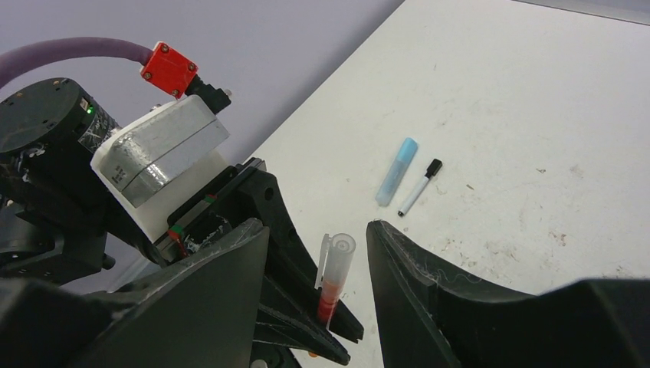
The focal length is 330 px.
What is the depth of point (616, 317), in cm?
3.1
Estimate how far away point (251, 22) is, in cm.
58.5
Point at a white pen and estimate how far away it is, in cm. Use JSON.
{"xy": [436, 164], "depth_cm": 50.7}
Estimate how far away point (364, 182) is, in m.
0.557
